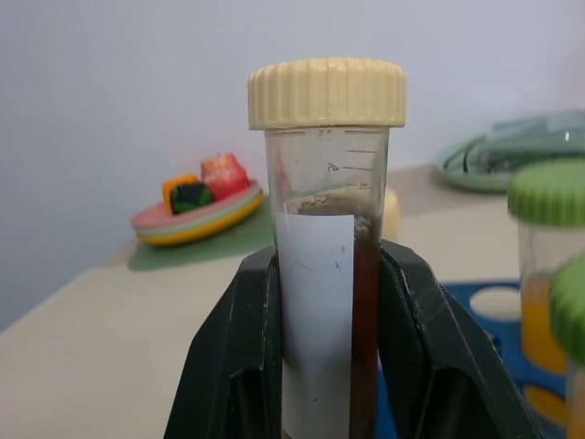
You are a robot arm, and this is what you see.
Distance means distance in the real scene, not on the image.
Operator: Checking: how far is the spot at pixel <569, 222> from the spot at pixel <562, 280>?
Robot: 2.0 inches
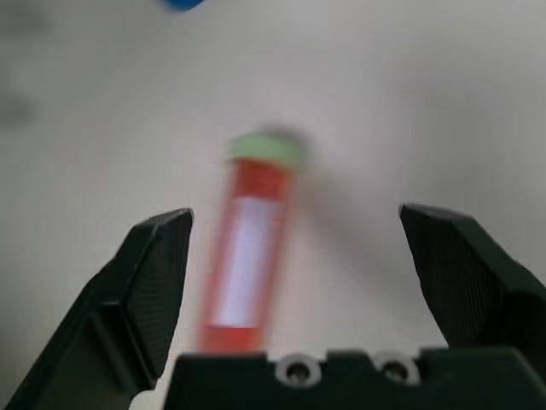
Operator: Checking: how far is the spot at pixel <374, 283> from the spot at pixel <173, 317>?
Robot: 3.6 inches
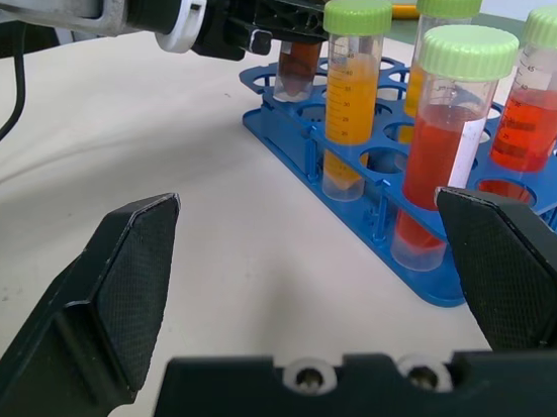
Operator: Checking: how far is the spot at pixel <275, 155> from the spot at pixel <219, 303>?
Robot: 5.7 inches
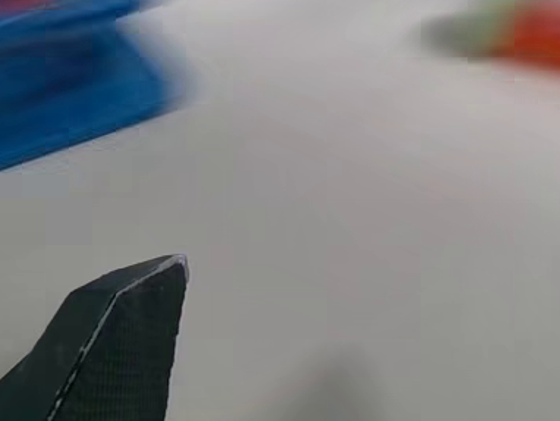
Operator: Checking: how far is the spot at pixel <474, 46> from the spot at pixel <59, 22>?
Robot: 6.1 inches
